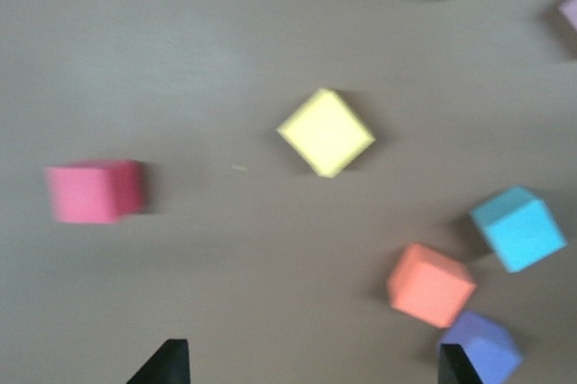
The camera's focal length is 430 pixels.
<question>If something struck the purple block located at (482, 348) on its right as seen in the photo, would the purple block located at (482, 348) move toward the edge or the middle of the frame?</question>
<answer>the middle</answer>
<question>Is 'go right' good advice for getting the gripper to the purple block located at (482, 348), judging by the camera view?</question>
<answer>yes</answer>
